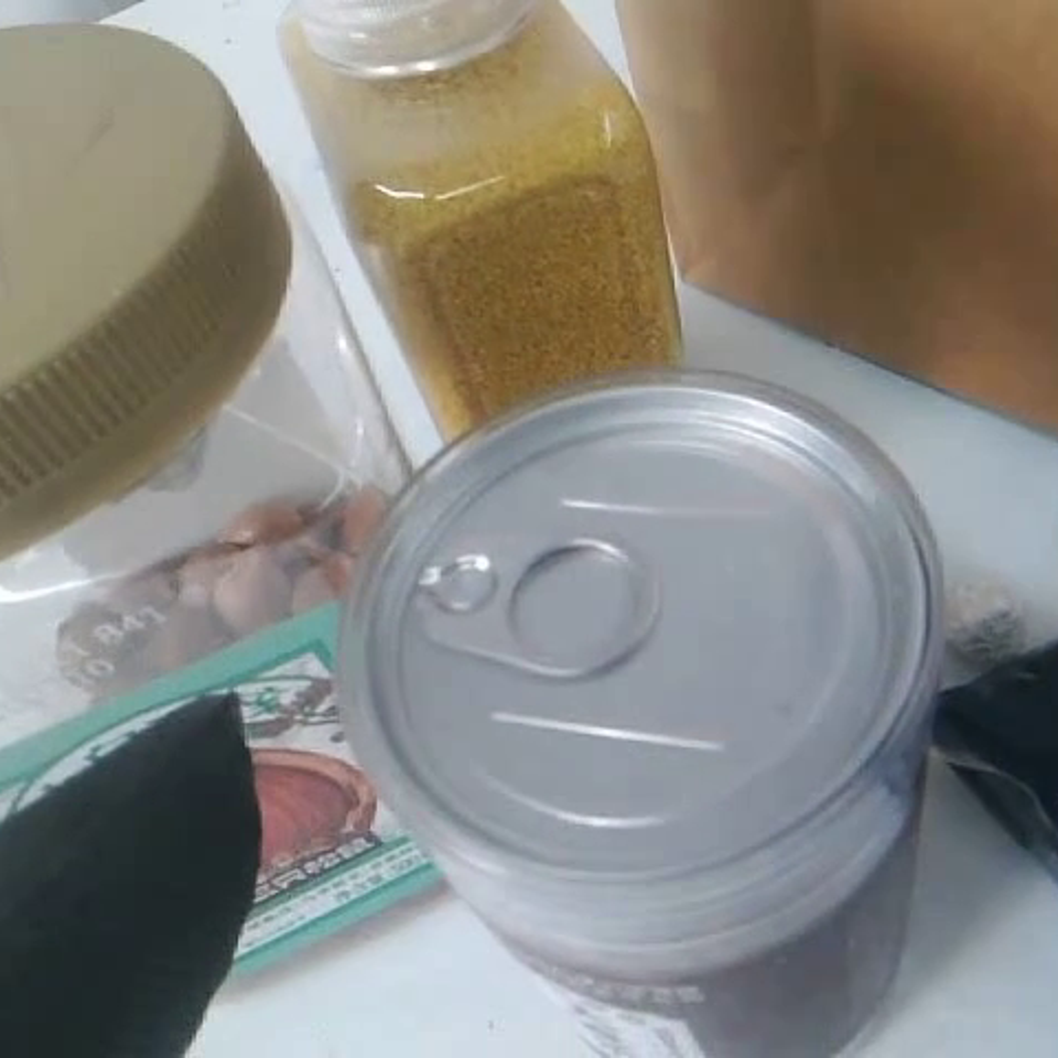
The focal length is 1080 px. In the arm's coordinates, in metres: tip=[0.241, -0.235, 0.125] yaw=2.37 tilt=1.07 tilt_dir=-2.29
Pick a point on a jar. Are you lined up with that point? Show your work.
Jar: pixel (483, 144)
Spot straight below the gripper: (677, 775)
Offset right in the picture ≈ -0.030 m
Offset up in the picture ≈ 0.107 m
Picture right, in the arm's axes = (cos(yaw), sin(yaw)) = (cos(2.37), sin(2.37)) = (-0.717, 0.697)
Picture up, in the arm's axes = (-sin(yaw), cos(yaw)) = (-0.697, -0.717)
Move = offset right × picture right + offset up × picture up = -0.030 × (-0.717, 0.697) + 0.107 × (-0.697, -0.717) = (-0.053, -0.098) m
Goal = tip + move = (0.241, -0.235) + (-0.053, -0.098) = (0.188, -0.333) m
Length of the move = √((-0.053)² + (-0.098)²) = 0.111 m
Lined up (within 0.02 m)? 0.111 ≥ 0.02, so no
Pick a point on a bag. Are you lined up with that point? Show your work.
Bag: pixel (988, 197)
Spot straight below the gripper: (677, 775)
Offset right in the picture ≈ 0.067 m
Offset up in the picture ≈ 0.149 m
Picture right, in the arm's axes = (cos(yaw), sin(yaw)) = (cos(2.37), sin(2.37)) = (-0.717, 0.697)
Picture up, in the arm's axes = (-sin(yaw), cos(yaw)) = (-0.697, -0.717)
Move = offset right × picture right + offset up × picture up = 0.067 × (-0.717, 0.697) + 0.149 × (-0.697, -0.717) = (-0.152, -0.060) m
Goal = tip + move = (0.241, -0.235) + (-0.152, -0.060) = (0.089, -0.295) m
Length of the move = √((-0.152)² + (-0.060)²) = 0.163 m
Lined up (within 0.02 m)? 0.163 ≥ 0.02, so no
